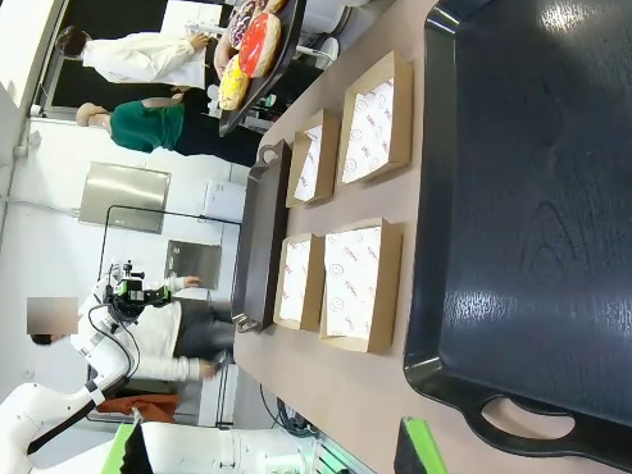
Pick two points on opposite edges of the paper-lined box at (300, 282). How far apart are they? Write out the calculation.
Actual size ≈ 14.8 cm
Endpoints: (295, 329), (306, 233)
Apparent size = √((306 - 295)² + (329 - 233)²) = 97 px
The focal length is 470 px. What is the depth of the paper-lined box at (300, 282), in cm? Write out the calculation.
Distance = focal length · actual size / apparent size = 470 · 14.8 / 97 = 71.7 cm
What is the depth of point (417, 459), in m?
0.112
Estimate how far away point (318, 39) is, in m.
2.953
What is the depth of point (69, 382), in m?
3.976
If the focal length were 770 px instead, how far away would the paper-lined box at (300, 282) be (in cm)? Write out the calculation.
Distance = focal length · actual size / apparent size = 770 · 14.8 / 97 = 117.5 cm
